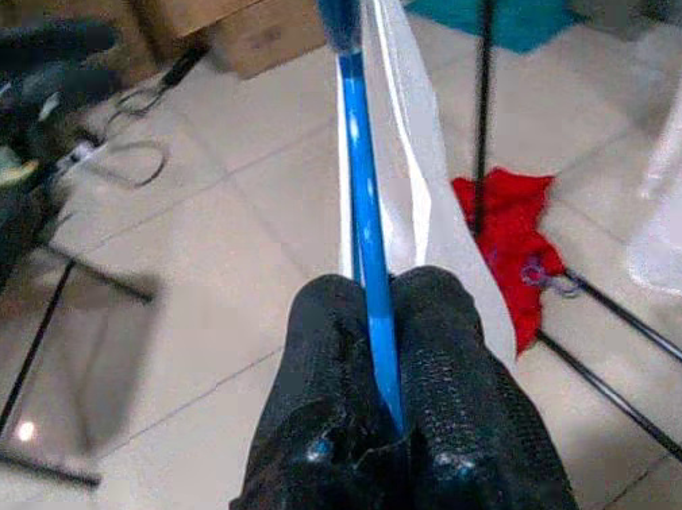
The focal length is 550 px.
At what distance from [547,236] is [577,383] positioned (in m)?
0.298

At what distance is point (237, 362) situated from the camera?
102.0cm

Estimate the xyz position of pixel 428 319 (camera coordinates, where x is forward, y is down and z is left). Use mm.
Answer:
(76, 9, -12)

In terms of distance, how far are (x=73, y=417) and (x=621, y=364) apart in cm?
99.0

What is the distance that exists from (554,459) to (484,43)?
0.755 m

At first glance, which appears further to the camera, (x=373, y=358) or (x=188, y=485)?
(x=188, y=485)

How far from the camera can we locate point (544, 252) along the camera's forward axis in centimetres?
97.8

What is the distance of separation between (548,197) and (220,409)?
761 mm

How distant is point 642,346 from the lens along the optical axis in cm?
90.0

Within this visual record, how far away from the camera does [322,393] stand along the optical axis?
0.209ft

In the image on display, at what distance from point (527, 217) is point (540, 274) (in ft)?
0.414

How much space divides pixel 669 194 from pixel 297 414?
673 millimetres

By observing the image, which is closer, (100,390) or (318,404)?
(318,404)

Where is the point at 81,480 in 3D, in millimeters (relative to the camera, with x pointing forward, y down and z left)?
(928, 387, 443)

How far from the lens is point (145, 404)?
3.297ft

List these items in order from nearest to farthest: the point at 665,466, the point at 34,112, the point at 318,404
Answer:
the point at 318,404 → the point at 34,112 → the point at 665,466

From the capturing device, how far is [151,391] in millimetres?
1019

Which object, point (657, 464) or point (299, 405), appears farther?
point (657, 464)

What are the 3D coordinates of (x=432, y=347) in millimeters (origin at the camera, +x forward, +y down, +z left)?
(71, 12, -12)

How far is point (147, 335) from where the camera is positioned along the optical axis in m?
1.112

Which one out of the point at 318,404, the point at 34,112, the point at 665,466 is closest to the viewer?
the point at 318,404

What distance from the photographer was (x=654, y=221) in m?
0.652

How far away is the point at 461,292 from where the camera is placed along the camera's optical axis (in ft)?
0.288
